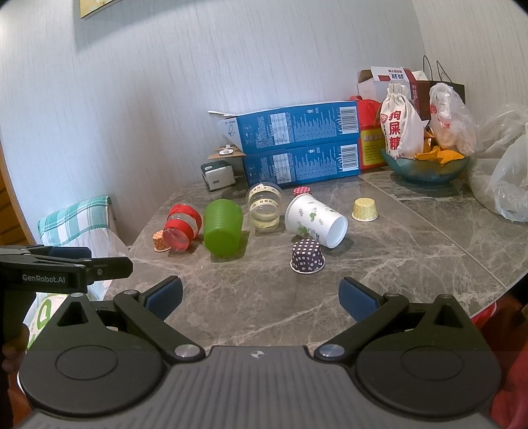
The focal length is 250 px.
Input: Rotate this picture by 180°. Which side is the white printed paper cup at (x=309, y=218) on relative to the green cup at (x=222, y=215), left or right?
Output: left
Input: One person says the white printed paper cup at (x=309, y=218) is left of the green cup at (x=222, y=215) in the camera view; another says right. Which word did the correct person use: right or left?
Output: right
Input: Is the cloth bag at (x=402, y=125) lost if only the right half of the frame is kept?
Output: no
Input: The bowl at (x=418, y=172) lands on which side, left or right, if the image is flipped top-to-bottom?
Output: right
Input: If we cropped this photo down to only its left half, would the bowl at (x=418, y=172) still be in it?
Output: no
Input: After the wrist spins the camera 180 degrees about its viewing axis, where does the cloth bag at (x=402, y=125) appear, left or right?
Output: left
